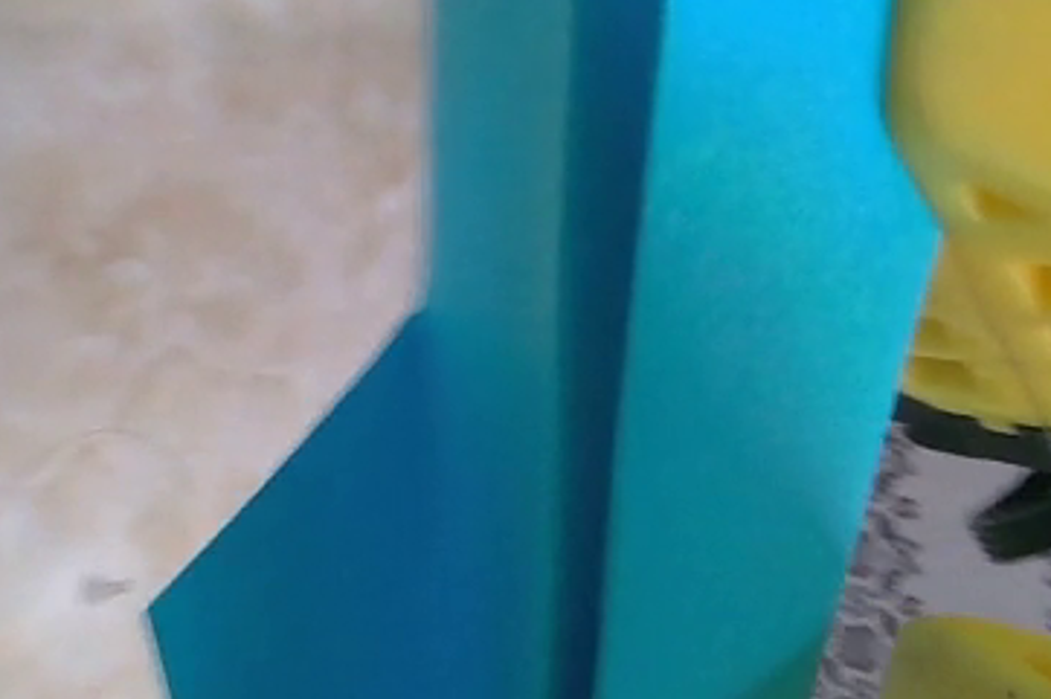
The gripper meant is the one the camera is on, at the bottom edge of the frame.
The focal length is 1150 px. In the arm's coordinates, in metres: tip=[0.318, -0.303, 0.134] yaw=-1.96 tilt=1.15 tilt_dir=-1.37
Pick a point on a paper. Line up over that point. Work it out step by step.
Paper: pixel (614, 271)
Where the gripper would land: (371, 667)
Error right in the picture ≈ -0.020 m (measured in the arm's xy plane; from this camera angle, the point appears right of the landing spot)
Error up in the picture ≈ 0.031 m
Picture right, in the arm's axes = (cos(yaw), sin(yaw)) = (cos(-1.96), sin(-1.96)) = (-0.379, -0.925)
Picture up, in the arm's axes = (-sin(yaw), cos(yaw)) = (0.925, -0.379)
Move = error right · picture right + error up · picture up = -0.020 · (-0.379, -0.925) + 0.031 · (0.925, -0.379) = (0.036, 0.007) m
Target = tip + move = (0.318, -0.303) + (0.036, 0.007) = (0.354, -0.296) m
Length of the move = √(0.036² + 0.007²) = 0.037 m
Lined up already (within 0.02 m)? 0.037 ≥ 0.02, so no
